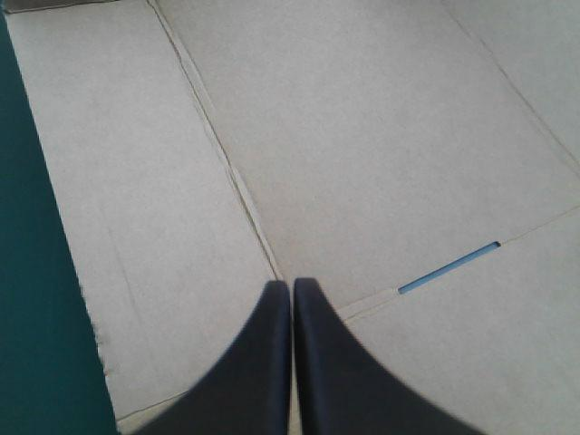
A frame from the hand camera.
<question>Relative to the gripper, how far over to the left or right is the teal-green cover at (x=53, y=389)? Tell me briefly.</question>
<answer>Best guess: 129 millimeters left.</answer>
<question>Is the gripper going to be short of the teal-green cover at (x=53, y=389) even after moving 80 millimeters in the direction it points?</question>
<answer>yes</answer>
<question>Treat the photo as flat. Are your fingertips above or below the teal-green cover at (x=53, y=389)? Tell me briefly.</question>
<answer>In the photo, the fingertips are above the teal-green cover at (x=53, y=389).</answer>
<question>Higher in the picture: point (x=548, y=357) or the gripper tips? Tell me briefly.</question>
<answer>The gripper tips are higher in the picture.</answer>
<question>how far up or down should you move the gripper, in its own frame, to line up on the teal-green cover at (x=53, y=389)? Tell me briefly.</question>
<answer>Target offset 117 millimeters down.</answer>
